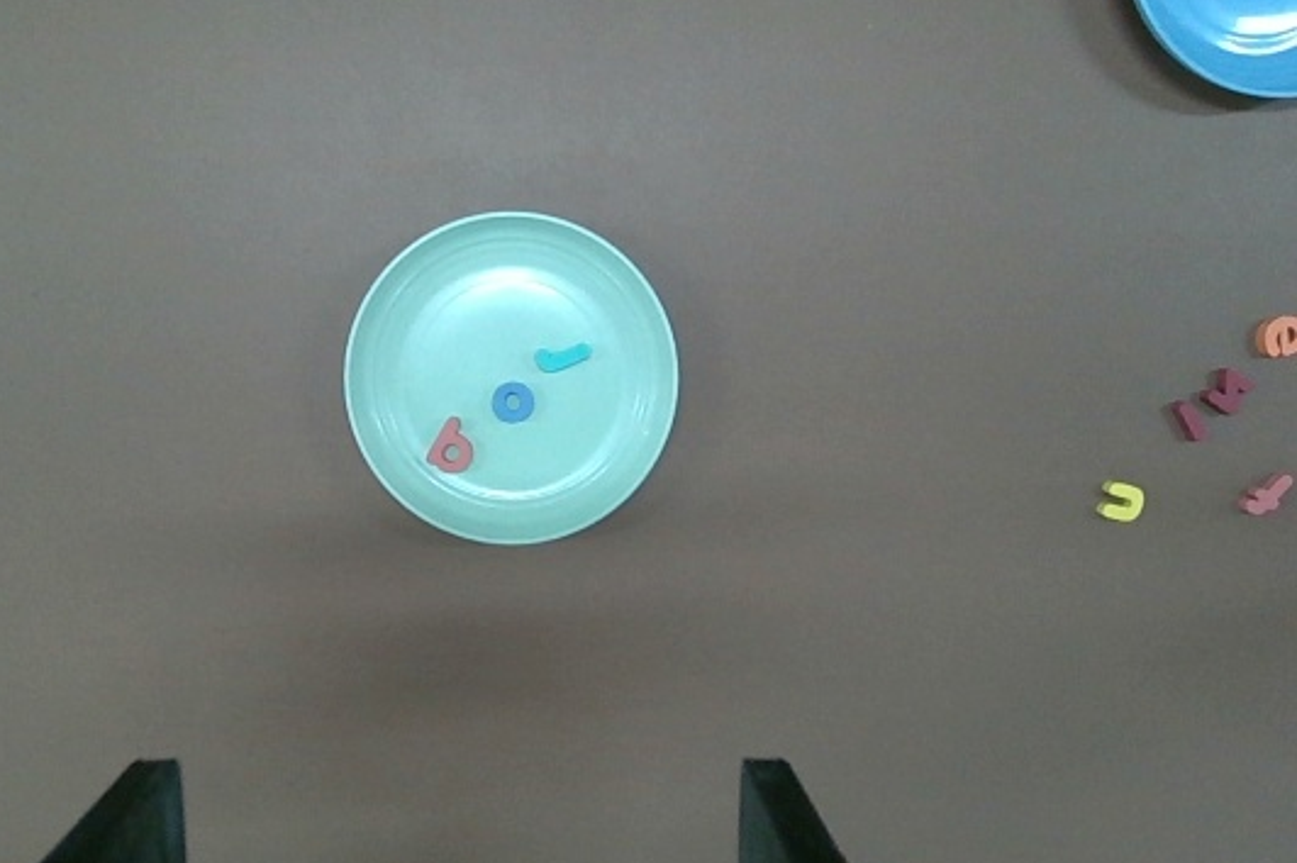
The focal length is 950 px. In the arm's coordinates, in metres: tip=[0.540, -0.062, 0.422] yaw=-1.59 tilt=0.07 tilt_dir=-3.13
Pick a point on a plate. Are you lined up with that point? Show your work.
Plate: pixel (508, 362)
Going straight down, the gripper lands at: (506, 416)
Error right in the picture ≈ 0.001 m
Error up in the picture ≈ 0.033 m
Picture right, in the arm's axes = (cos(yaw), sin(yaw)) = (cos(-1.59), sin(-1.59)) = (-0.019, -1.000)
Picture up, in the arm's axes = (-sin(yaw), cos(yaw)) = (1.000, -0.019)
Move = error right * picture right + error up * picture up = 0.001 * (-0.019, -1.000) + 0.033 * (1.000, -0.019) = (0.033, -0.002) m
Goal = tip + move = (0.540, -0.062) + (0.033, -0.002) = (0.573, -0.064) m
Length of the move = sqrt(0.033^2 + (-0.002)^2) = 0.033 m
Lined up (within 0.02 m)? 0.033 >= 0.02, so no
